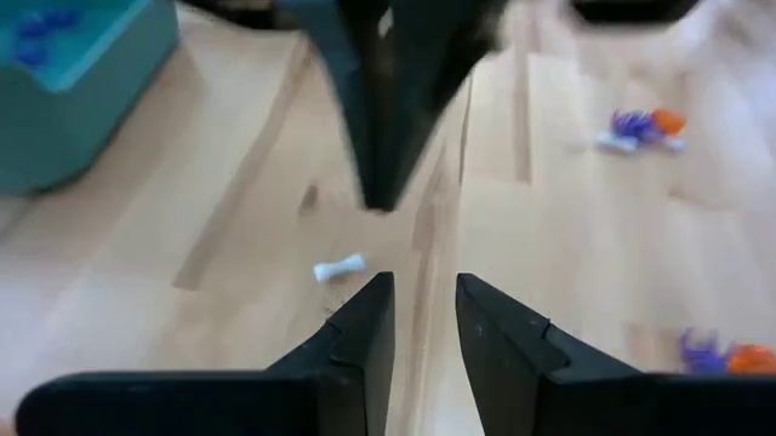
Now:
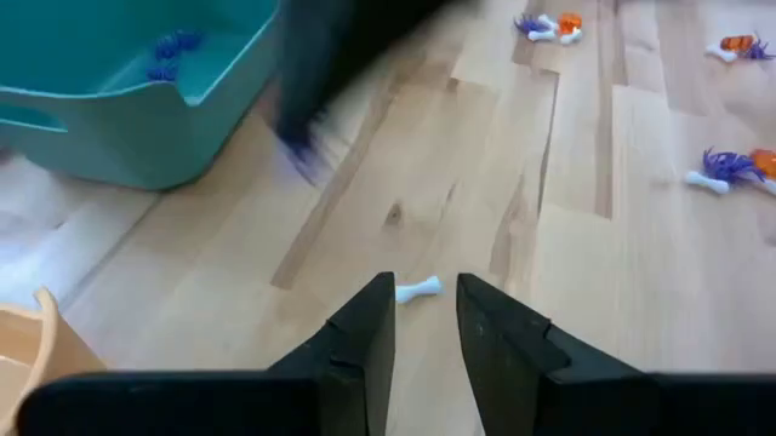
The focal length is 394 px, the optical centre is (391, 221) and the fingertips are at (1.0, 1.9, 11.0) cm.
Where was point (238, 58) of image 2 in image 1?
[115, 34]
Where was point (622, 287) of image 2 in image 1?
[543, 249]
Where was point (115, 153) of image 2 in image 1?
out of view
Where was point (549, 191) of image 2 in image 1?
[470, 161]
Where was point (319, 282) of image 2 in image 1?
[230, 278]
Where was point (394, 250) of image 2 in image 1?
[312, 233]
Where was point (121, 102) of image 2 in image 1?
out of view
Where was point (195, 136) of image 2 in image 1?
[71, 127]
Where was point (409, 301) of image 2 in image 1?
[330, 278]
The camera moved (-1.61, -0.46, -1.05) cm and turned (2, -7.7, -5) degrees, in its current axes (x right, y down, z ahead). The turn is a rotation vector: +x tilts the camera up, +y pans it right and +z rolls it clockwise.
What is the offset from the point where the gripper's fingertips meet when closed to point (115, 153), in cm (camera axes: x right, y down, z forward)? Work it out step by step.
In image 1: out of view, so can't triangulate
Estimated depth ≈ 20.3 cm
Right of the camera ≈ -14.4 cm
Down from the camera ≈ -3.6 cm
From the fingertips = (right, down, depth) - fingertips = (-14.4, -3.6, 20.3) - (1.0, 1.9, 11.0) = (-15.4, -5.5, 9.3) cm
If I closed now, would that point be between the fingertips? no
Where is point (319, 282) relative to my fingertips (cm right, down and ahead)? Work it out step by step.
In image 1: (230, 278)
Lens distortion: small
With the camera's turn undone = (230, 278) rotated by (-2, 7.7, 5) degrees = (284, 278)
Shift in x = 284 - 319 = -35 px
Pixels from centre = 284 - 391 = -107 px
Depth = (focal length × move right - pixels from centre × move ahead) / shift = (394 × (-1.61) - (-107) × (-1.05)) / (-35) = (-634.34 - 112.35) / (-35) = -746.69 / (-35) = 21.3 cm
Right of the camera = (x - centre x) × depth / focal length = (319 - 391) × 21.3 / 394 = -3.9 cm
Down from the camera = (y - centre y) × depth / focal length = (282 - 221) × 21.3 / 394 = 3.3 cm
From the fingertips = (right, down, depth) - fingertips = (-3.9, 3.3, 21.3) - (1.0, 1.9, 11.0) = (-4.9, 1.4, 10.3) cm
If I closed now, would that point be between the fingertips? no
